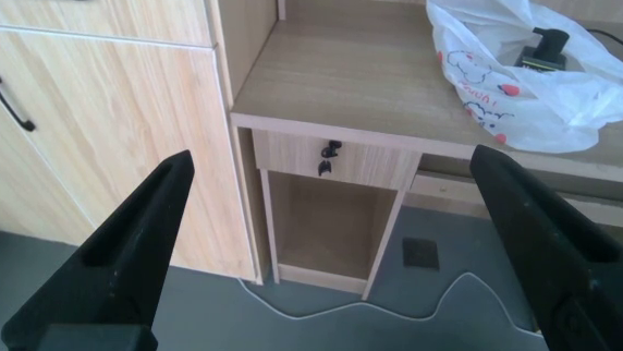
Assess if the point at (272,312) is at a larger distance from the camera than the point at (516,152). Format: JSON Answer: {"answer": true}
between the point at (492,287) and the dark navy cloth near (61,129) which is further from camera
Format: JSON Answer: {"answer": null}
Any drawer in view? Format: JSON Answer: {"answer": true}
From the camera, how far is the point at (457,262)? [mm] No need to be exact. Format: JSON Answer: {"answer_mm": 1118}
